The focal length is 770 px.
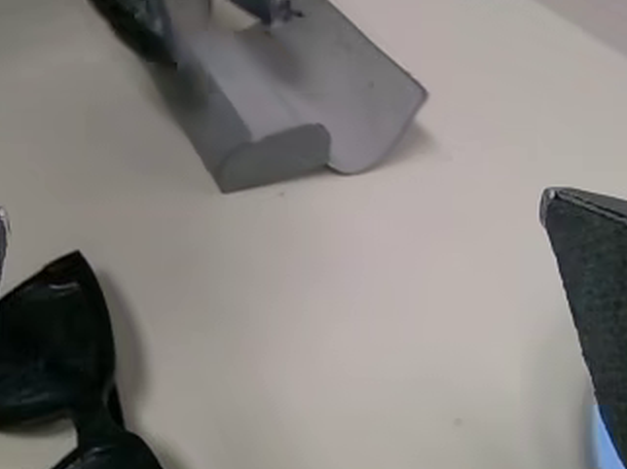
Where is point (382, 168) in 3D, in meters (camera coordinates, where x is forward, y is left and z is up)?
(0.403, -0.035, 0.035)

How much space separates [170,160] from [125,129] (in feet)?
0.107

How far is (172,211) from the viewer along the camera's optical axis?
34.5cm

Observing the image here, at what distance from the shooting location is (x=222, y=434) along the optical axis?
10.40 inches

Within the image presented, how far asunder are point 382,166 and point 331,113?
4.1 centimetres

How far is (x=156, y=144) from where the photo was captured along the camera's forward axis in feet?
1.235

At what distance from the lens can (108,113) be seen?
0.387m

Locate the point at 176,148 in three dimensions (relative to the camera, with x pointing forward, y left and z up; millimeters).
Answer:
(377, 69, 43)

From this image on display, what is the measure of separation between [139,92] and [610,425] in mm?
352

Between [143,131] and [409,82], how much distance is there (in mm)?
143

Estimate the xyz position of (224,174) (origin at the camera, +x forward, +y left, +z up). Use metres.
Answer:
(0.356, 0.042, 0.029)

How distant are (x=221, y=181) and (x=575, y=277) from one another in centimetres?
27.1

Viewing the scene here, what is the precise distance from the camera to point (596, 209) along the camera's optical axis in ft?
0.315

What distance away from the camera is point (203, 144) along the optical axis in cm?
36.7

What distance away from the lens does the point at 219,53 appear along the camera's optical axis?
404 mm

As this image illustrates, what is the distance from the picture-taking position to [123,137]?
1.229 feet

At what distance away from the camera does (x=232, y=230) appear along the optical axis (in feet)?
1.127
